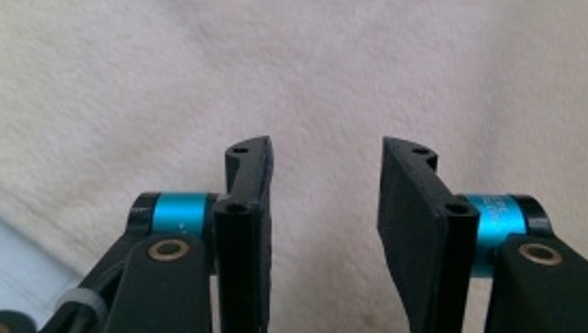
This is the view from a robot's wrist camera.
Input: Depth-wise, the towel seen at (289, 28) or point (9, 268): which comes first?
Output: point (9, 268)
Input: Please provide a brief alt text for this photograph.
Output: Black gripper with blue parts above pale fabric
Input: I wonder if point (402, 204) is further away from the camera than point (519, 278).
Output: Yes.
Input: What distance is point (43, 13) from the camera at (meters)? Number only.
Output: 0.171
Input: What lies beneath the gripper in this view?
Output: A cream-coloured, soft-looking fabric
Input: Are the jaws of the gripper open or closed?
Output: Open
